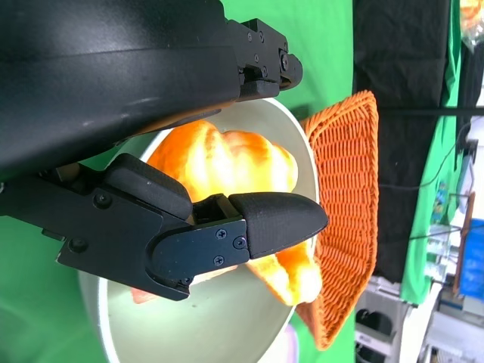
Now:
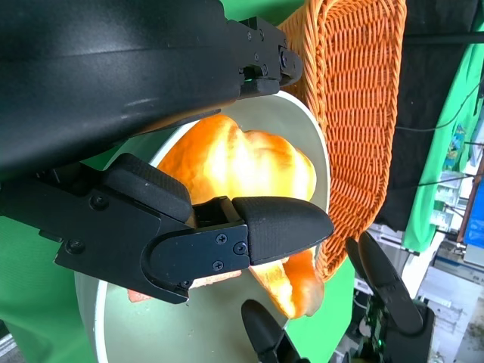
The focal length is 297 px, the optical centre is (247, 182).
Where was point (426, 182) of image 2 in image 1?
[416, 236]
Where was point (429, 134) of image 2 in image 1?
[415, 193]
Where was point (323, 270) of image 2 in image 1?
[322, 339]
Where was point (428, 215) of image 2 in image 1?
[422, 267]
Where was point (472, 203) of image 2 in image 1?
[462, 255]
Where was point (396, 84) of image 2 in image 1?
[375, 169]
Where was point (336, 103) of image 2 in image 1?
[326, 184]
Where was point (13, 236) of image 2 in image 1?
[73, 332]
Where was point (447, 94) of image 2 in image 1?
[426, 157]
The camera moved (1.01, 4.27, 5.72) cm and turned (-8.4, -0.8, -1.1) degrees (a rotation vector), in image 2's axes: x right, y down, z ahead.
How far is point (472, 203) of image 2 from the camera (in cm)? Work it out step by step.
In image 1: (462, 255)
Lens distortion: small
Without the rotation = (462, 255) rotated by (8.4, 0.8, 1.1) degrees = (462, 215)
Disparity in y = 215 - 203 = 12 px
Pixels from centre = 215 - 182 = 33 px
Depth = (focal length * move down - pixels from centre * move ahead) / disparity = (297 * 4.27 - 33 * 5.72) / 12 = (1268.19 - 188.76) / 12 = 1079.43 / 12 = 90.0 cm
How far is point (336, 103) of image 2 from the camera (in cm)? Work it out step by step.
In image 1: (326, 184)
Lens distortion: small
Without the rotation = (326, 184) rotated by (8.4, 0.8, 1.1) degrees = (332, 142)
Disparity in y = 142 - 103 = 39 px
Pixels from centre = 142 - 182 = -40 px
Depth = (focal length * move down - pixels from centre * move ahead) / disparity = (297 * 4.27 - (-40) * 5.72) / 39 = (1268.19 - (-228.8)) / 39 = 1496.99 / 39 = 38.4 cm
